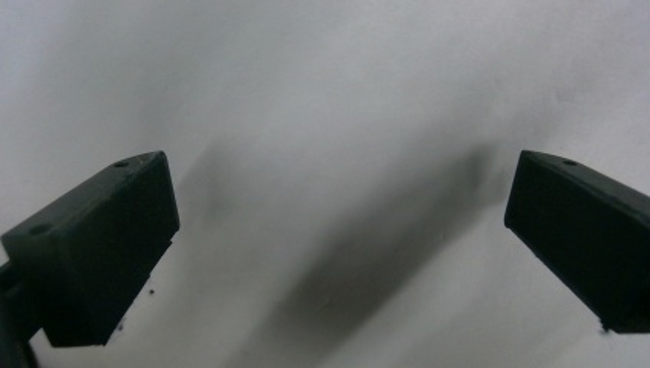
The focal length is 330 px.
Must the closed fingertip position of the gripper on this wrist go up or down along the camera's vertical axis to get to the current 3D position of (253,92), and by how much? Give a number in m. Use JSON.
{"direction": "up", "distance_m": 0.022}

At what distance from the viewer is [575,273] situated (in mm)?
68

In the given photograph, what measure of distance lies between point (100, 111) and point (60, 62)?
0.02m

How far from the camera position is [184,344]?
0.12m

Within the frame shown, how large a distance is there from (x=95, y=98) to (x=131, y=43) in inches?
0.78

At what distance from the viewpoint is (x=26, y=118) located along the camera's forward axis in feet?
0.32

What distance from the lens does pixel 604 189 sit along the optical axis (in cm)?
6.2

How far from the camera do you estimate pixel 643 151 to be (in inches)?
3.97

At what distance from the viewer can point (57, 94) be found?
0.317ft

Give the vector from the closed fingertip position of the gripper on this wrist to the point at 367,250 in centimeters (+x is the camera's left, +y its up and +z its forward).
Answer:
(-0.9, -2.7, 0.4)

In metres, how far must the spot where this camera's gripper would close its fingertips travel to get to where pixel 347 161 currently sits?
0.006

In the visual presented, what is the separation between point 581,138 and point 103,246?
12.6 cm

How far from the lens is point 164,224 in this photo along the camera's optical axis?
0.08m

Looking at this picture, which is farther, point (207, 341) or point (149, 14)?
point (207, 341)

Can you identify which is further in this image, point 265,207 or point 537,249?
point 265,207

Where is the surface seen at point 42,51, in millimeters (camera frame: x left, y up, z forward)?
(80, 37, 93)

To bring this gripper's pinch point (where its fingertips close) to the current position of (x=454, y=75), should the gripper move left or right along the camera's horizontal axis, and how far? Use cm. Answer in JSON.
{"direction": "right", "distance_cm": 3.2}

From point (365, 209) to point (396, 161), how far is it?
0.02 metres

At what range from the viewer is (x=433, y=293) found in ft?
0.38

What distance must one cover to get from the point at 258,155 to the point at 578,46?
9.6cm

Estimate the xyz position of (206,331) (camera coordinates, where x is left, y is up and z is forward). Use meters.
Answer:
(0.044, -0.054, 0.122)

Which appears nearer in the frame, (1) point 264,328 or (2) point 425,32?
(2) point 425,32

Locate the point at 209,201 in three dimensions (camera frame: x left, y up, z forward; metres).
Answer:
(0.037, -0.006, 0.106)

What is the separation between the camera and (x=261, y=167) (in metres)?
0.10

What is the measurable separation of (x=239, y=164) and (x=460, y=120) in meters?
0.07
